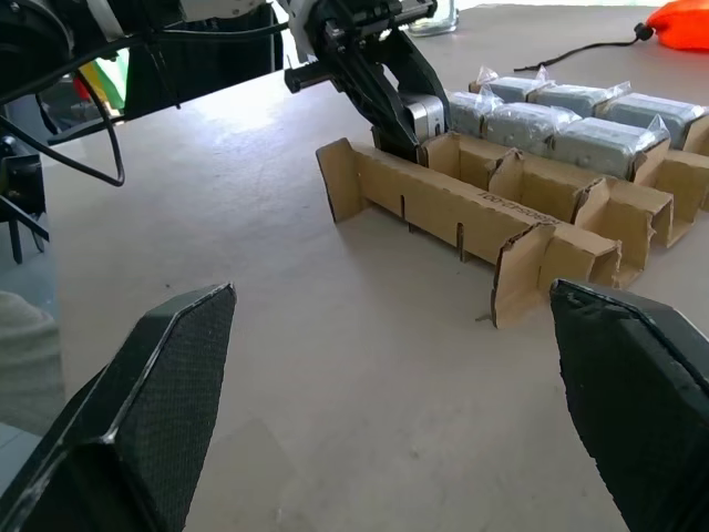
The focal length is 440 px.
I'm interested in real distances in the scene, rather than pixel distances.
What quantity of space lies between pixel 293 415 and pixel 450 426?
2.41 inches

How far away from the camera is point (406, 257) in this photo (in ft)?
0.808

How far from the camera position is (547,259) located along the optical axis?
19.0cm

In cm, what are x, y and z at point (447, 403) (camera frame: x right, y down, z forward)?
(3.8, 5.3, 16.8)

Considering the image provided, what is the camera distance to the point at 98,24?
0.264 meters

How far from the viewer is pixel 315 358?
196 millimetres

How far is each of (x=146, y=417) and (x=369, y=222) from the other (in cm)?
23.0

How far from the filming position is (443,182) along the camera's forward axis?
234 mm

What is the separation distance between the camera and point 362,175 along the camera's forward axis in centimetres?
27.7

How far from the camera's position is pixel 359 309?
217mm

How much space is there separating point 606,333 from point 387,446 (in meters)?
0.103

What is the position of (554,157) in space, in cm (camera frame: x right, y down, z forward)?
(11.4, -5.9, 24.1)

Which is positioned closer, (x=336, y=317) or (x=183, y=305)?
(x=183, y=305)

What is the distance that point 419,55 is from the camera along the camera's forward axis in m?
0.261

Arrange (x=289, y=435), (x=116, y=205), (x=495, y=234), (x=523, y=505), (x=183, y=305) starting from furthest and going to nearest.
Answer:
(x=116, y=205), (x=495, y=234), (x=289, y=435), (x=523, y=505), (x=183, y=305)

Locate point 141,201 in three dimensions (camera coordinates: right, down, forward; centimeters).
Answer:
(-17.3, -5.4, 36.4)

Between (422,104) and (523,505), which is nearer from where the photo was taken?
(523,505)

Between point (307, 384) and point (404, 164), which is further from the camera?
point (404, 164)

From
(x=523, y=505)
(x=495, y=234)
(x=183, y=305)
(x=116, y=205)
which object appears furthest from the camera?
(x=116, y=205)

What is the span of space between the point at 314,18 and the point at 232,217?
143 mm

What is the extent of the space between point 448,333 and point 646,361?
13.0 centimetres

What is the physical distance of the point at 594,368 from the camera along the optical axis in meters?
0.080

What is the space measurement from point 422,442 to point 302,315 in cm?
8.9
